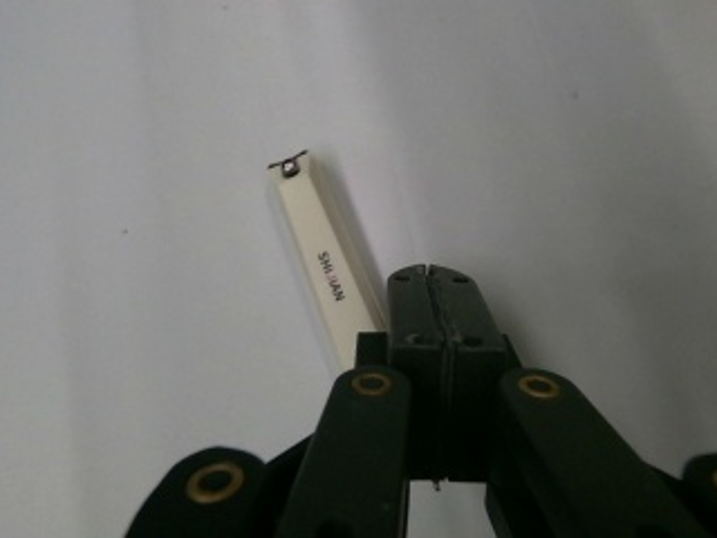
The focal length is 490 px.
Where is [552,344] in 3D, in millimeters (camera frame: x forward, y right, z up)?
(113, 46, -18)

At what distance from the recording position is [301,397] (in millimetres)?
122

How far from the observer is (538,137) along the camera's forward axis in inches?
4.80

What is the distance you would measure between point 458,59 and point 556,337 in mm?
77

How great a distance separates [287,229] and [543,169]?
0.07 meters

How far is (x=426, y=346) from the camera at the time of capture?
0.246ft

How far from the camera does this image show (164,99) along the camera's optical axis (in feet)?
0.47

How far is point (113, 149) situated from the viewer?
0.473 feet

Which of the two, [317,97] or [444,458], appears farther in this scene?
[317,97]

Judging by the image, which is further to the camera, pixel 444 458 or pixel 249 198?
pixel 249 198

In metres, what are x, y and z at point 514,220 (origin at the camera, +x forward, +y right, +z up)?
(0.120, 0.039, 0.012)

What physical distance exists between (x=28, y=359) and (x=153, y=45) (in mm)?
97

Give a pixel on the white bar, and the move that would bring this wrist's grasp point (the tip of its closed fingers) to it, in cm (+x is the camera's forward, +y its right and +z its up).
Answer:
(317, 238), offset (1.1, -2.4, 1.4)

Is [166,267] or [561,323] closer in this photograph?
[561,323]

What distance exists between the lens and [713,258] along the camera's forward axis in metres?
0.11

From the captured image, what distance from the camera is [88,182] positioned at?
14.4 centimetres

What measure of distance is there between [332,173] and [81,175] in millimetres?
75

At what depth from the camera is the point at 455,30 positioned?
13.1 cm
